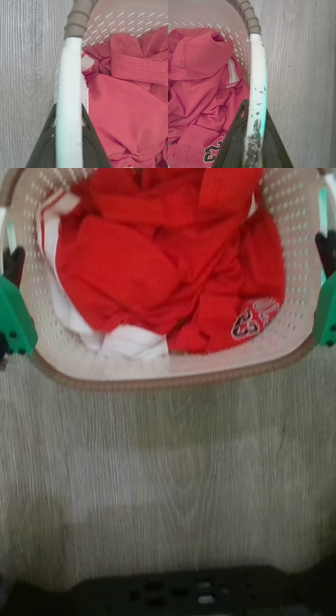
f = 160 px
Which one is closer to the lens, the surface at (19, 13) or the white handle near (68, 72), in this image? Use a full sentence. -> Of the two, the surface at (19, 13) and the white handle near (68, 72), the one nearest the camera is the white handle near (68, 72).
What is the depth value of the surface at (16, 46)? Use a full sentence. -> The surface at (16, 46) sits 28.8 centimeters from the camera.
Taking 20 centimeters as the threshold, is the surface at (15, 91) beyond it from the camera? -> Yes.
